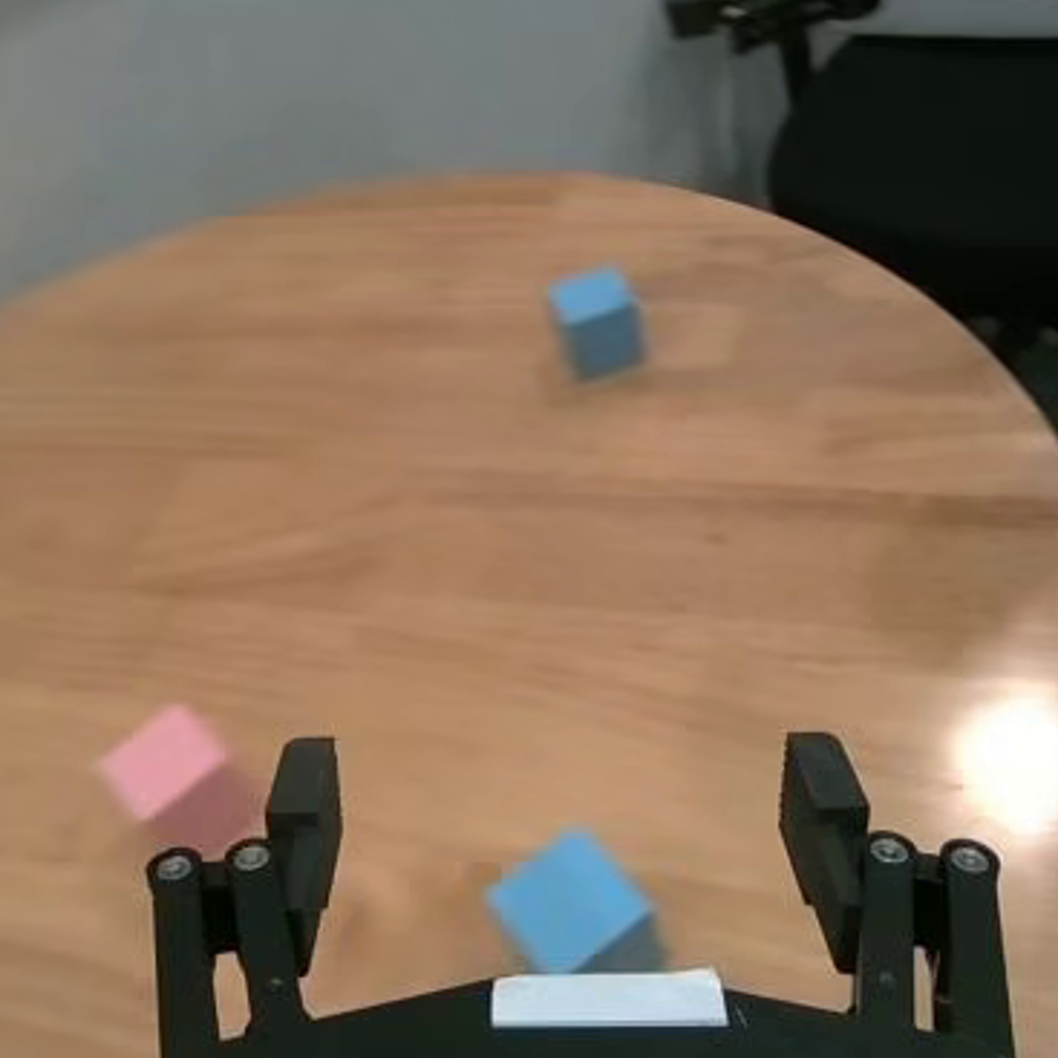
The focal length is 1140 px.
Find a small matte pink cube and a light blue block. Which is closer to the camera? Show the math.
Small matte pink cube: pixel (171, 776), depth ≈ 32.3 cm
Light blue block: pixel (569, 909), depth ≈ 26.9 cm
Comparison: 26.9 < 32.3
Closer: light blue block
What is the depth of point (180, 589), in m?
0.42
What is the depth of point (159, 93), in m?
0.71
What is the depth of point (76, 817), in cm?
35.7
